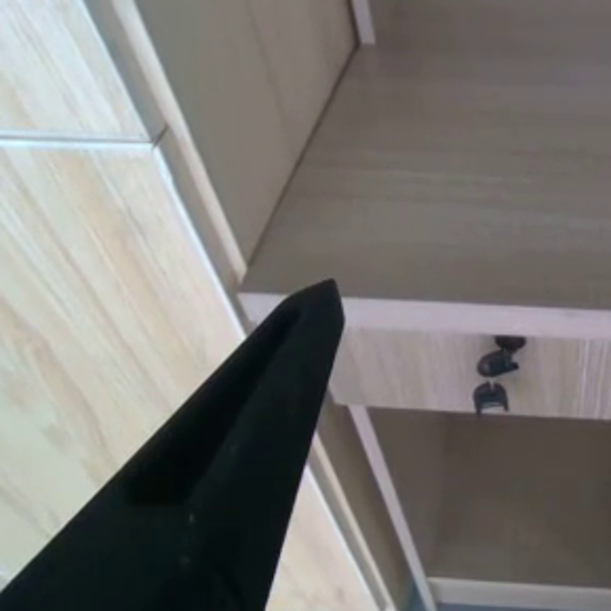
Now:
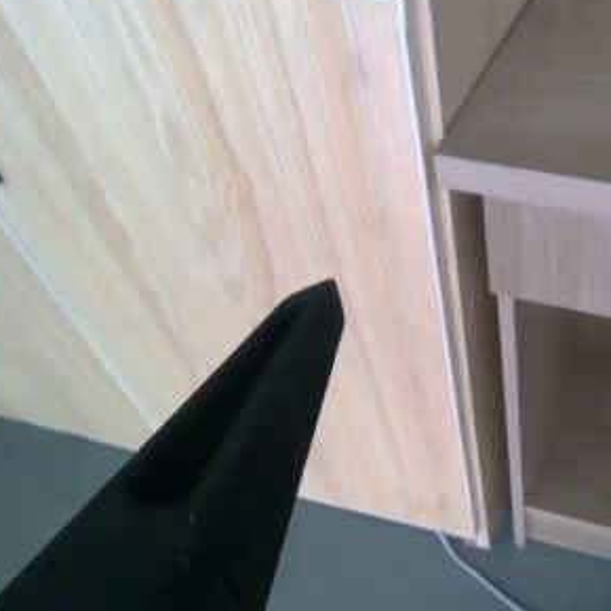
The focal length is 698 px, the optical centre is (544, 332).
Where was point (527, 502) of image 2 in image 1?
[429, 574]
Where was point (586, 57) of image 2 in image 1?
[397, 152]
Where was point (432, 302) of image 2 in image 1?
hidden
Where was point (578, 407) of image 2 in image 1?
[469, 463]
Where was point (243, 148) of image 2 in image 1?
[24, 306]
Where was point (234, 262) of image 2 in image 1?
[49, 411]
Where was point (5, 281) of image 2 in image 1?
out of view
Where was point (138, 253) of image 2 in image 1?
out of view
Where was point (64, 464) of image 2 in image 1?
out of view
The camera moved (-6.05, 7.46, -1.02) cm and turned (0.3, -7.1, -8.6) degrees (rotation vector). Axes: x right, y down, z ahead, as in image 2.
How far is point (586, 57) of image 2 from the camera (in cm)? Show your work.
In image 1: (397, 152)
Lens distortion: small
Without the rotation = (397, 152) rotated by (-0.3, 7.1, 8.6) degrees = (513, 145)
Shift in y = 145 − 57 = 88 px
Pixels from centre = 145 − 332 = -187 px
Depth = (focal length × move down − pixels from centre × move ahead) / shift = (698 × 7.46 − (-187) × (-1.02)) / 88 = (5207.08 − 190.74) / 88 = 5016.34 / 88 = 57.0 cm
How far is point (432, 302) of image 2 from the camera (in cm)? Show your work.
In image 1: hidden, so can't triangulate
Depth by eye ≈ 60.2 cm
